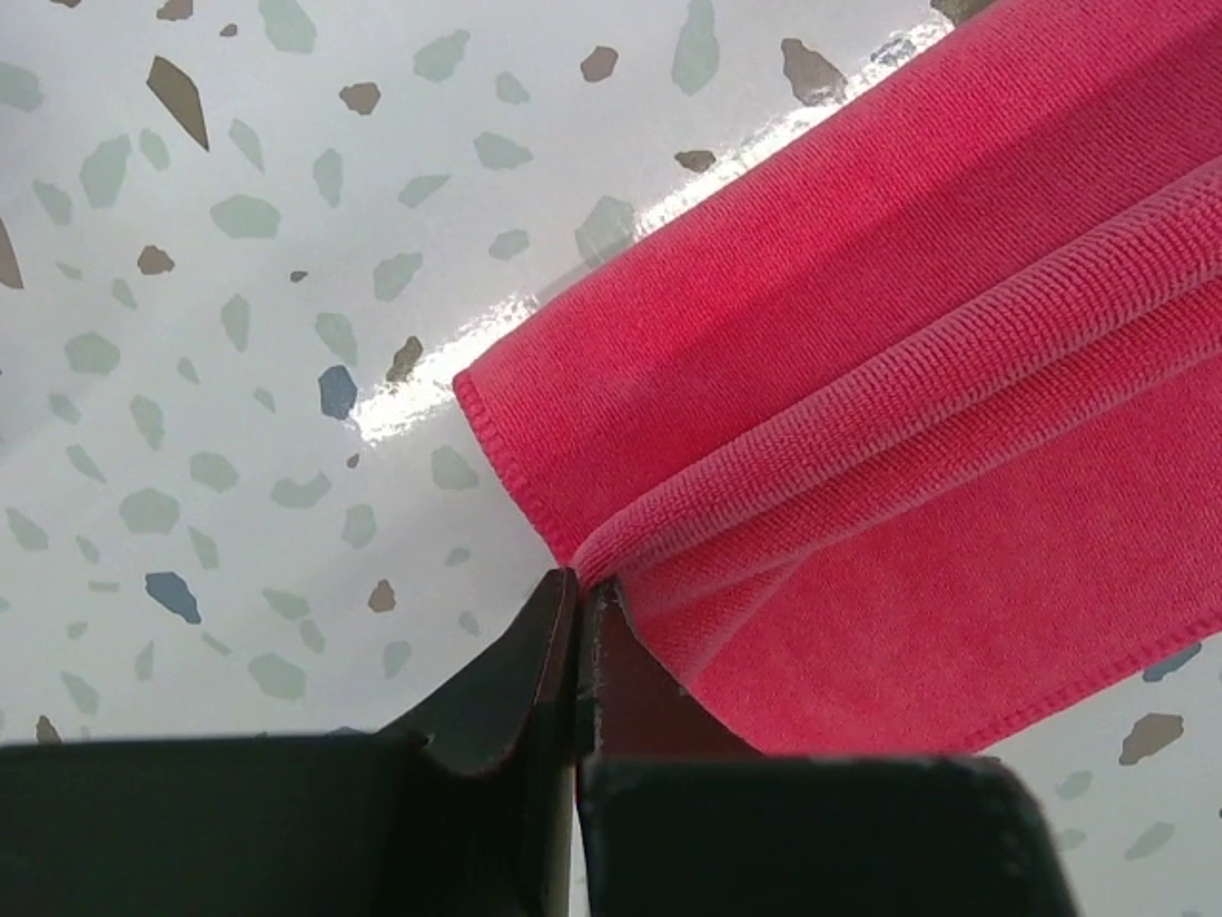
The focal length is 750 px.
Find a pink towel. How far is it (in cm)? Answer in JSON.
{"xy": [875, 425], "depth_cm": 14.7}
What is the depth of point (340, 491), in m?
0.225
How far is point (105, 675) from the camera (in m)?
0.245
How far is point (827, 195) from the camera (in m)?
0.180
